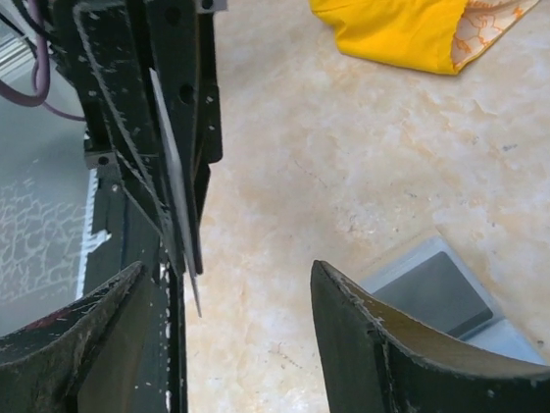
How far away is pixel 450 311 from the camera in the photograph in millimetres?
300

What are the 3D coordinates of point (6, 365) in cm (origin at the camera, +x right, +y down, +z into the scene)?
(-4.0, 2.4, 5.9)

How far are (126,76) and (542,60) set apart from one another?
35.4cm

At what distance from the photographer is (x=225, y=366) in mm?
364

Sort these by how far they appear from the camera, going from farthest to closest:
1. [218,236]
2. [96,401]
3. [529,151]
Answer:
[218,236] → [529,151] → [96,401]

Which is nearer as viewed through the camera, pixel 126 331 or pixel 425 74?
pixel 126 331

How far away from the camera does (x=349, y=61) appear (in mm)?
464

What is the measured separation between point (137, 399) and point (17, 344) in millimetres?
352

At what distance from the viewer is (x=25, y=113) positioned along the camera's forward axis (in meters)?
0.723

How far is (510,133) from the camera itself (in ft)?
1.170

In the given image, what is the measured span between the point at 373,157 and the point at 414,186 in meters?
0.049

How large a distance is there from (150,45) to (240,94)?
337mm

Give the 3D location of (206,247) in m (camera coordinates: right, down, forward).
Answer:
(-0.071, 0.042, 0.431)

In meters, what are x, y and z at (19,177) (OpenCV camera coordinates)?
(-0.400, -0.046, 0.631)

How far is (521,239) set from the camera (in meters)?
0.317

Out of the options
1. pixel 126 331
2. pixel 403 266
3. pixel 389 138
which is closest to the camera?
pixel 126 331

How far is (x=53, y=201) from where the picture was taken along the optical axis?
565mm

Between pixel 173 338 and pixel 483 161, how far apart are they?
314 millimetres

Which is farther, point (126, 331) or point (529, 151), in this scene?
point (529, 151)

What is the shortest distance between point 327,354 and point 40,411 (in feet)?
0.268

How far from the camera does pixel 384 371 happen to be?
7.9 centimetres

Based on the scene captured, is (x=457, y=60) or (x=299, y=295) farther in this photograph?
(x=457, y=60)

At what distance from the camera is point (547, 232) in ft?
1.028
